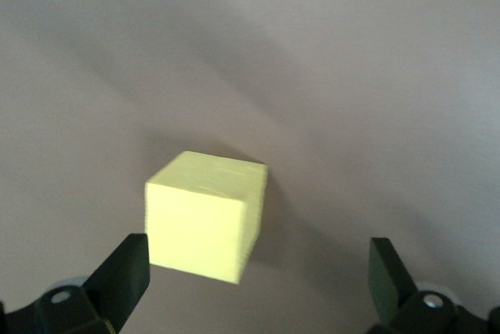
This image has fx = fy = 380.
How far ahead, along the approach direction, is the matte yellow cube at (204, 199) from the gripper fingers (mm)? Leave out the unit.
64
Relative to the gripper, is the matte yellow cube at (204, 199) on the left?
Yes
